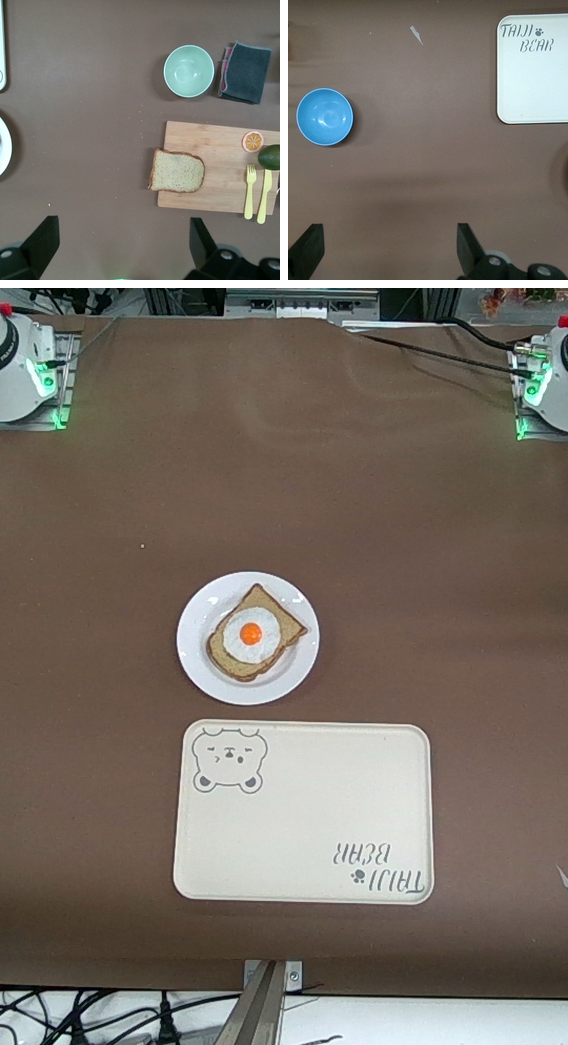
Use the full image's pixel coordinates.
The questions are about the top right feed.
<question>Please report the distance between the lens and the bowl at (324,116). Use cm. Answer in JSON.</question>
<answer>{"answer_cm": 56.8}</answer>
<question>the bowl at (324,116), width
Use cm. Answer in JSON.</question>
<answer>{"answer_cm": 13.3}</answer>
